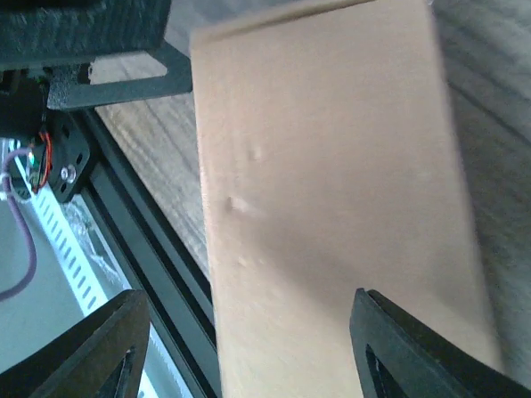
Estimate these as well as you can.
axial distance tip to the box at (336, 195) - 2 in
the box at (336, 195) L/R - Right
